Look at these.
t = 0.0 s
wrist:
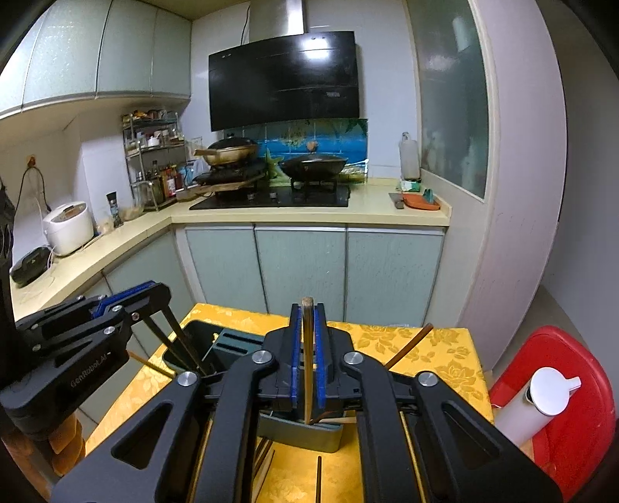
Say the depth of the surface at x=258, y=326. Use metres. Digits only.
0.495
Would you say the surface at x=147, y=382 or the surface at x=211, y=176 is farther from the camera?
surface at x=211, y=176
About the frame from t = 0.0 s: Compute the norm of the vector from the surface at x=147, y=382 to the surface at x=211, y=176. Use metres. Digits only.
0.938
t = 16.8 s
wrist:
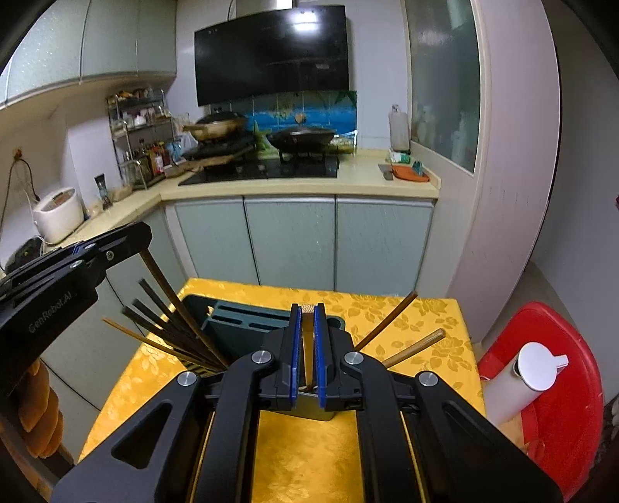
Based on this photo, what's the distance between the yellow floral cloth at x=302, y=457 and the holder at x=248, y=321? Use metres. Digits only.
0.213
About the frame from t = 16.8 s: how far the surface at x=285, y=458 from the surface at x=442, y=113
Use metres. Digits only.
1.070
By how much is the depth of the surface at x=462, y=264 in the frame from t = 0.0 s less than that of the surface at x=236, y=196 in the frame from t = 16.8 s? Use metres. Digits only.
0.259
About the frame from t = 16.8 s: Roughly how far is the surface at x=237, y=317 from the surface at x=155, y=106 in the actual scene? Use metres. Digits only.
1.533
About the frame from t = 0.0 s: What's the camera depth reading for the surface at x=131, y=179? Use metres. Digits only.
1.059
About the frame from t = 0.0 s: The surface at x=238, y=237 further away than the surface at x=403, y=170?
No
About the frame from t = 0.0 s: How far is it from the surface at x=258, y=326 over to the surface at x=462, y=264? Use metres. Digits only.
0.640
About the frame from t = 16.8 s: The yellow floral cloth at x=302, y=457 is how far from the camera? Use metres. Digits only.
0.239
